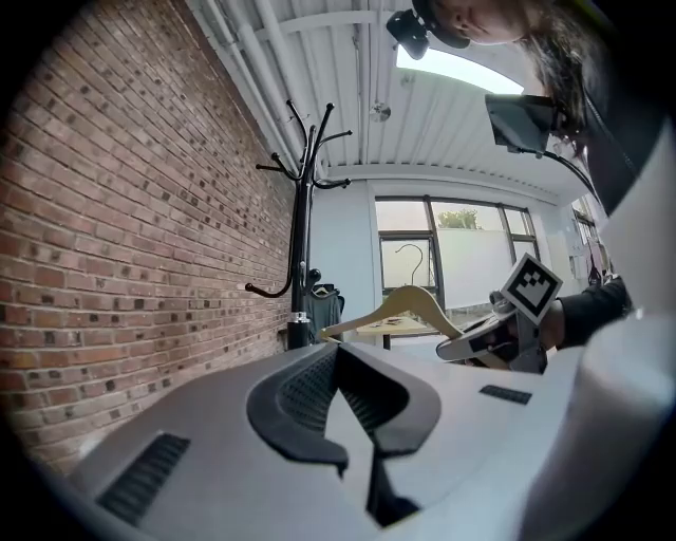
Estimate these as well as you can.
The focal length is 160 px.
Which is closer: the point located at x=301, y=211, pixel x=263, y=329? Answer: The point located at x=301, y=211
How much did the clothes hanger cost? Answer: I can't tell the hanger's price from this photo.
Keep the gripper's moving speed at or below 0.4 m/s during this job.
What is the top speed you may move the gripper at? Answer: 0.4 m/s
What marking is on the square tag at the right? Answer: It has a black and white blocky pattern, like a fiducial marker.
Looking at this photo, what's the depth of pixel x=288, y=280? Give it in meters. Answer: 0.37 metres
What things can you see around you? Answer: I can see a brick wall, a black coat stand, a clothes hanger, windows, a person and another gripper with a square marker on it.
Of pixel x=263, y=131 and pixel x=289, y=186, which is a longer way from the camera? Answer: Pixel x=289, y=186
Relative to pixel x=226, y=241, how far back does pixel x=336, y=179 sit? Give it in meters. Answer: 1.28 metres
